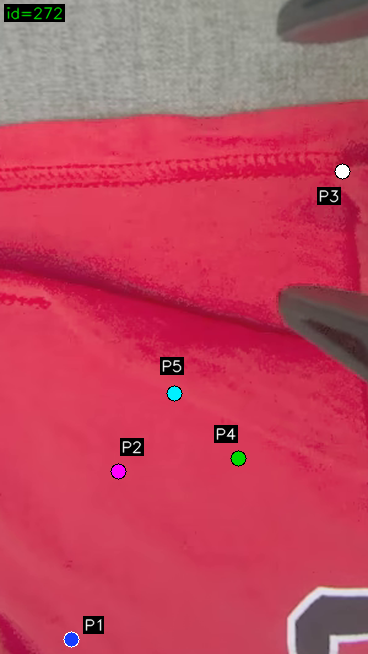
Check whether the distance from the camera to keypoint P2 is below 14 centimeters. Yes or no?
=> No
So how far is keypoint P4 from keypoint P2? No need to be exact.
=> 4 centimeters
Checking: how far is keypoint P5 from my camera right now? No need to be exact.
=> 16 centimeters
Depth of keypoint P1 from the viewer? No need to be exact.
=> 24 centimeters
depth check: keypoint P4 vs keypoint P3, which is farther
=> Keypoint P4
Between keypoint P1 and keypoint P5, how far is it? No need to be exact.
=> 12 centimeters
